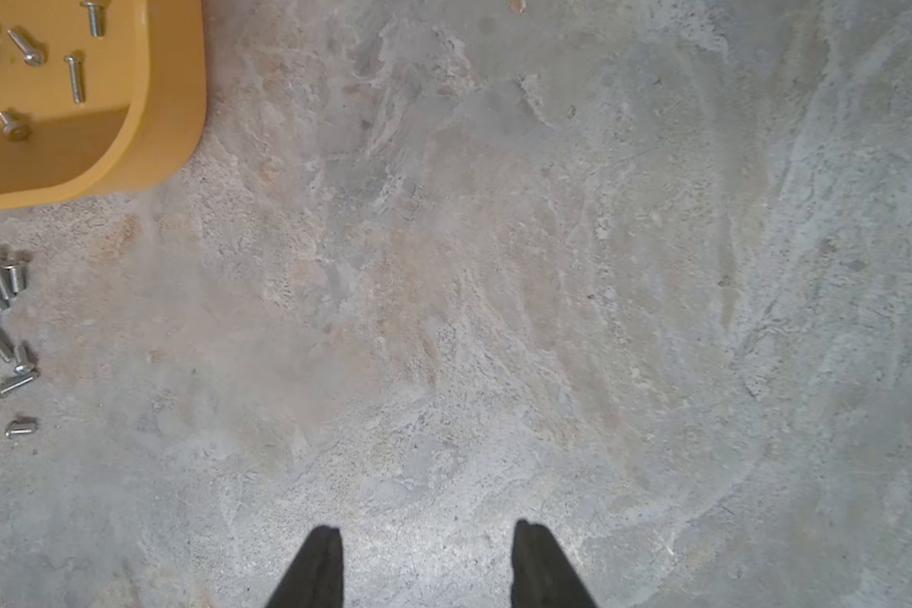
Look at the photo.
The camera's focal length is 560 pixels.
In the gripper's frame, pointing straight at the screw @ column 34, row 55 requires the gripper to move up.
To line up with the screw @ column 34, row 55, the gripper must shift left.
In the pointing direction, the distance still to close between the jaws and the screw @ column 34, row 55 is 9.4 inches.
